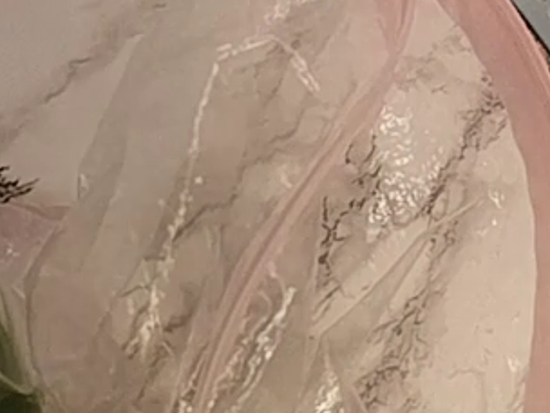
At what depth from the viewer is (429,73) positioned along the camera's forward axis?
11.23 inches

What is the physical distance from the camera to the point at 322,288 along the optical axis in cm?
21.9

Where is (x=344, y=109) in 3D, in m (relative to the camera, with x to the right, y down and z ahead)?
(0.029, -0.039, 0.248)

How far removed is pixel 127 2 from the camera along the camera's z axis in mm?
205

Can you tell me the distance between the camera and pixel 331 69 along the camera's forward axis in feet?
0.82

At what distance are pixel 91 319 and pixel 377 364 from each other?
0.357ft

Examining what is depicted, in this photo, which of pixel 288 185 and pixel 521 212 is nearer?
pixel 288 185

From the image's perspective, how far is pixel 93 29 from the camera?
0.639 feet

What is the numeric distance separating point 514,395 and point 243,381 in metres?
0.14

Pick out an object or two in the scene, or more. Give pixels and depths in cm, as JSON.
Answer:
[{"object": "zip-top bag", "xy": [353, 196], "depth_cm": 23.8}]

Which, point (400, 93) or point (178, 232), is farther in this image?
point (400, 93)

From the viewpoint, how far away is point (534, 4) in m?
0.34

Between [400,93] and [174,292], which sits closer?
[174,292]

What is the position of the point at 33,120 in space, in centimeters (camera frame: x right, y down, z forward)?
(-7.4, -2.6, 17.6)

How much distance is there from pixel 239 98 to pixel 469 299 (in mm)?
133

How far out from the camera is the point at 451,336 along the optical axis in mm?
249

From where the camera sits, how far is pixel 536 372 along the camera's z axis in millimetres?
281

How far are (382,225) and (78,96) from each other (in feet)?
0.42
